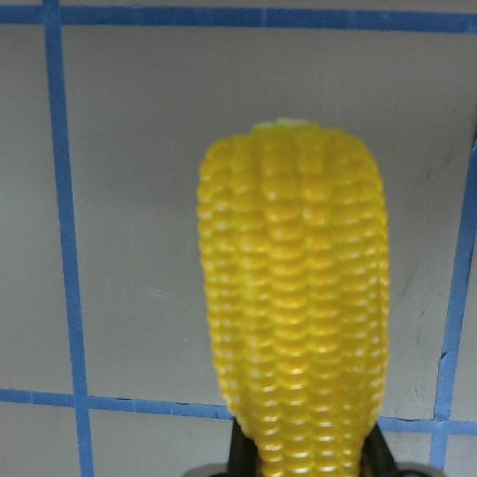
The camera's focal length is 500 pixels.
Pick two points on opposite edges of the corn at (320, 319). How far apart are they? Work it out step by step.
Actual span ≈ 4.8 cm
Edge pixels: (210, 323), (386, 318)
Span in pixels = √((386 - 210)² + (323 - 318)²) = 176 px
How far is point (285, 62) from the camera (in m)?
0.271
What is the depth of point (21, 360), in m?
0.333
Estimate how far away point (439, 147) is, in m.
0.277
